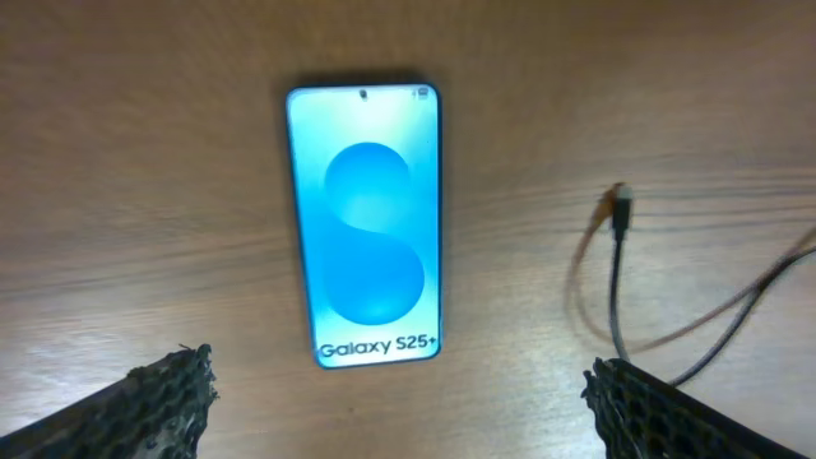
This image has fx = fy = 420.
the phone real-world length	153mm
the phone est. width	73mm
